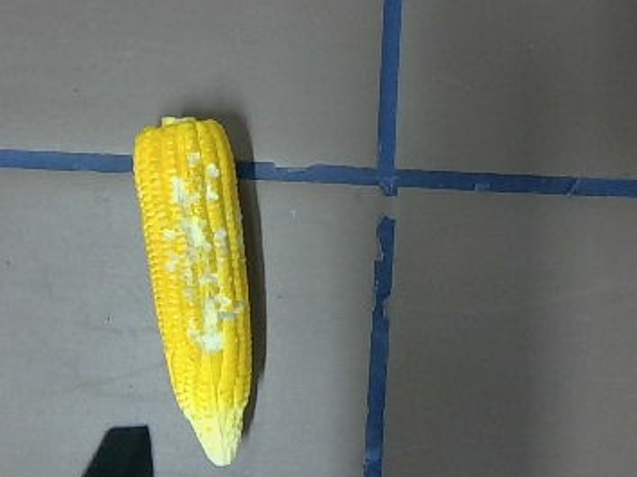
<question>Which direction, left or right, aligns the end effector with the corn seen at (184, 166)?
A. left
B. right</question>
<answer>A</answer>
